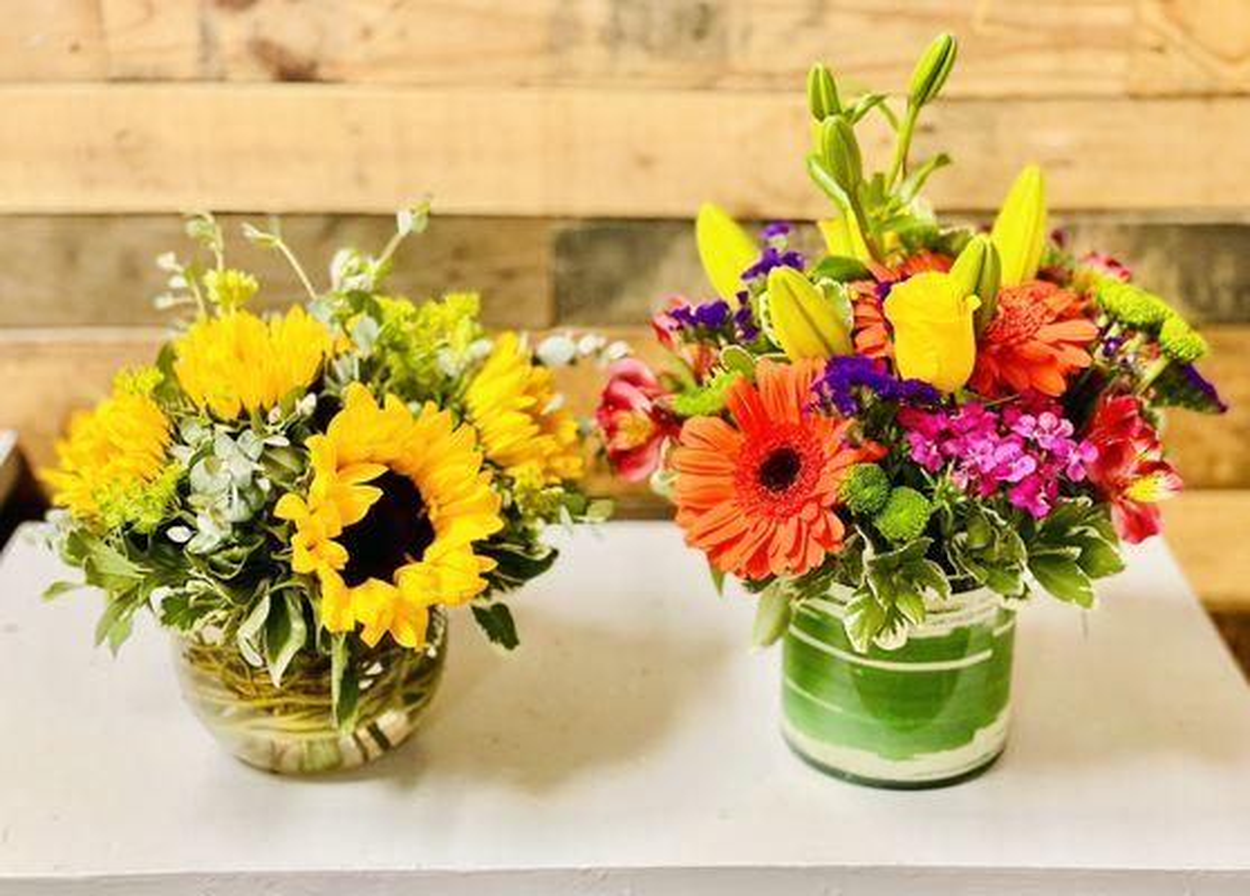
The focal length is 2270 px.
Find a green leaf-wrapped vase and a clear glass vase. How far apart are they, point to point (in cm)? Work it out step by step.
Green leaf-wrapped vase: pixel (901, 693), depth ≈ 123.2 cm
Clear glass vase: pixel (308, 702), depth ≈ 121.8 cm
Difference across the image ≈ 32.0 cm
Depth difference = 123.2 − 121.8 = 1.4 cm
Distance = √(difference across the image² + depth difference²) = √(32.0² + 1.4²) = 32.0 cm
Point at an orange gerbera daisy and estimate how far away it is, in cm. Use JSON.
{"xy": [765, 476], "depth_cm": 115.2}
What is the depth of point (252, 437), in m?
1.16
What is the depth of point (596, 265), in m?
1.57
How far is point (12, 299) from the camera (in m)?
1.56
